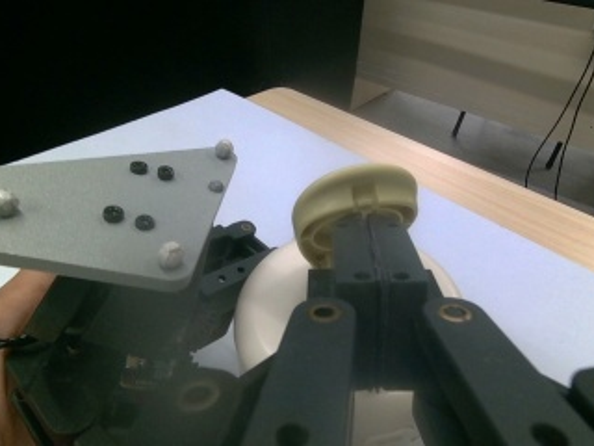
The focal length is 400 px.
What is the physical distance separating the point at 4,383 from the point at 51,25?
0.816m

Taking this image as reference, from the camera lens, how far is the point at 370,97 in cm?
196.0

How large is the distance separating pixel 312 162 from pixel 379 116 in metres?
1.554

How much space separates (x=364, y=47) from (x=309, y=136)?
1.290 metres

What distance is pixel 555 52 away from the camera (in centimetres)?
113.4

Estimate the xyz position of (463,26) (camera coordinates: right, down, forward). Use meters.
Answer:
(0.546, -0.643, 1.279)

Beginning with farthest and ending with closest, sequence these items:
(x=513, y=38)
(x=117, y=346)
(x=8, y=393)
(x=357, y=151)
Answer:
(x=513, y=38), (x=357, y=151), (x=8, y=393), (x=117, y=346)

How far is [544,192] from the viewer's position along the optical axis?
1.379m

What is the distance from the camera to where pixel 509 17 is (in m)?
1.174

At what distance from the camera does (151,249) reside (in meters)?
0.091

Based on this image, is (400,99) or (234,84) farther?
(400,99)

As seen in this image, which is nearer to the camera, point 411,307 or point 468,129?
point 411,307

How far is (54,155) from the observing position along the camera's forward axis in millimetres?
433

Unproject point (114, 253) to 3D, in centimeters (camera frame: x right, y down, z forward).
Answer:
(-3.8, 0.6, 8.7)

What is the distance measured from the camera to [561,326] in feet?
0.826

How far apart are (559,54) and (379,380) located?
1.402 metres

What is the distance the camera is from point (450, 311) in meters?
0.070

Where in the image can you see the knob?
(357,207)
